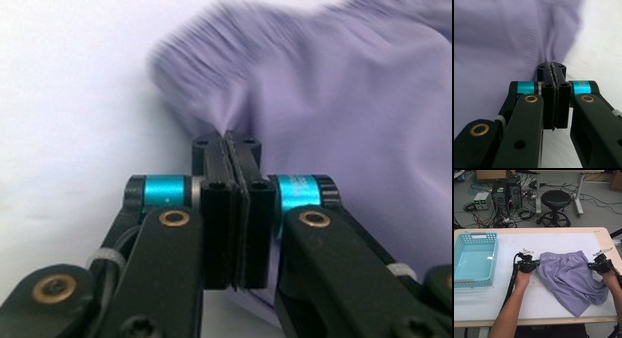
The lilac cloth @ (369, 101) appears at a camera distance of nineteen centimetres.
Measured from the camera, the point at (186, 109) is fifteen centimetres away.
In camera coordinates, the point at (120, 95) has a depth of sixteen centimetres.
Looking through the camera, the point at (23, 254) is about eleven centimetres away.
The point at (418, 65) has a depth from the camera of twenty-one centimetres.
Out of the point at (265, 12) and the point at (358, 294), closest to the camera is the point at (358, 294).
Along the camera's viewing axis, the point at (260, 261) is nine centimetres out.
